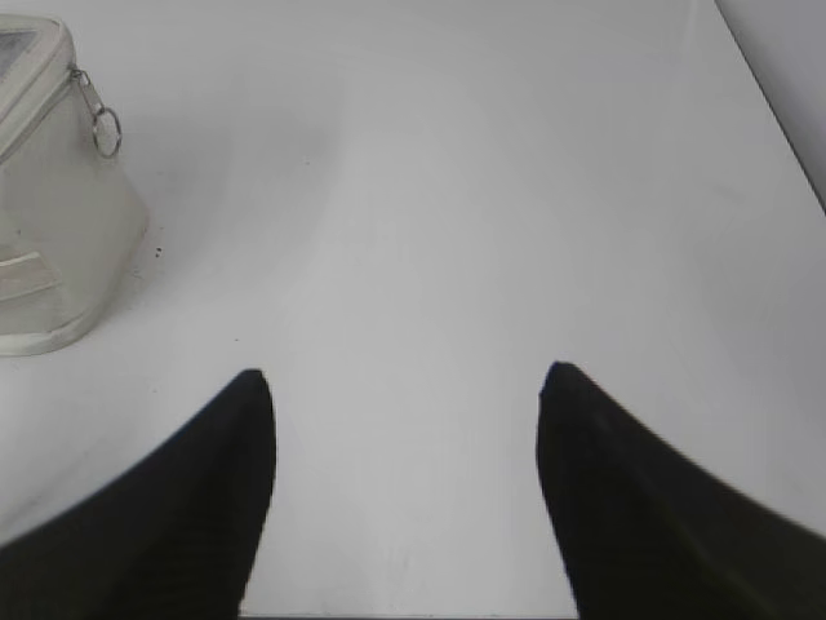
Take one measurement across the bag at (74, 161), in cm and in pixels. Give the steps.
Actual size ≈ 16.2 cm
Edges: (74, 47), (74, 341)
Size in pixels = 341 − 47 = 294 px
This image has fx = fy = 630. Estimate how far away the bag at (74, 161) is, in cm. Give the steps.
Distance = focal length × actual size ÷ size in pixels = 630 × 16.2 ÷ 294 = 34.7 cm
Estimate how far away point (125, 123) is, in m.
0.502
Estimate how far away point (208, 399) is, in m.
0.367
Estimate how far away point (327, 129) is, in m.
0.502
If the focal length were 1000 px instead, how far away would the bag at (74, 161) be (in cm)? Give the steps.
Distance = focal length × actual size ÷ size in pixels = 1000 × 16.2 ÷ 294 = 55.1 cm
